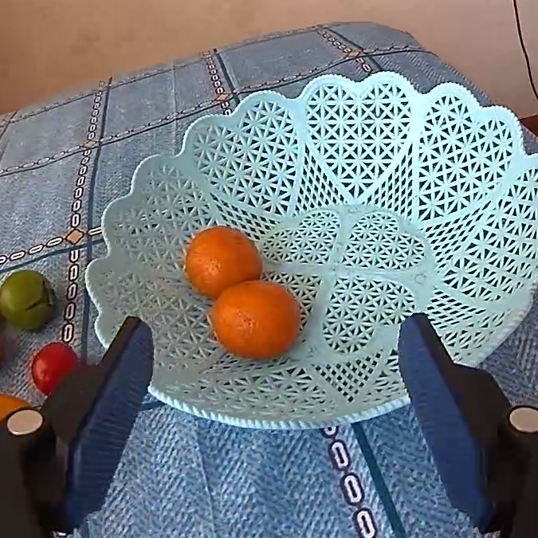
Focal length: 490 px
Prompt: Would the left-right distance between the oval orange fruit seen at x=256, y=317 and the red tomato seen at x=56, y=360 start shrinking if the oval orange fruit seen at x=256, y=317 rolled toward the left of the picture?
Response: Yes.

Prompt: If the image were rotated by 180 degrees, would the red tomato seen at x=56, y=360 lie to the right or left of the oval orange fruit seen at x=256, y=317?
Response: Right.

